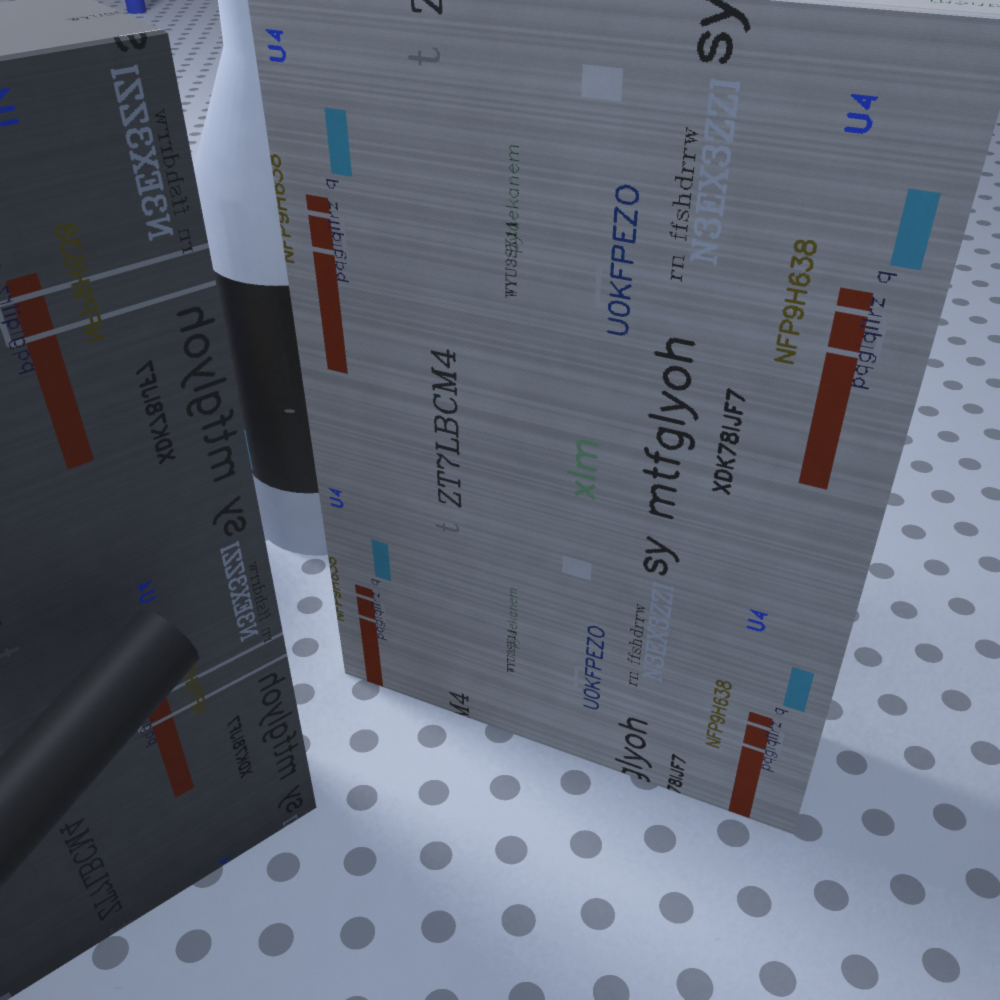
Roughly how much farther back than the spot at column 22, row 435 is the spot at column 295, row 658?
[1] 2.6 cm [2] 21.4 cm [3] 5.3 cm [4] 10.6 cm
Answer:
2
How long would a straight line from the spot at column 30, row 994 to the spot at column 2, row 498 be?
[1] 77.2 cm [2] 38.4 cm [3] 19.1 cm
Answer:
3
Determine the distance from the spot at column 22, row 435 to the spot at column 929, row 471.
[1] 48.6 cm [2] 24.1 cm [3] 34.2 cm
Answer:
1
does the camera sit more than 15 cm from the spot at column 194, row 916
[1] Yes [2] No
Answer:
1
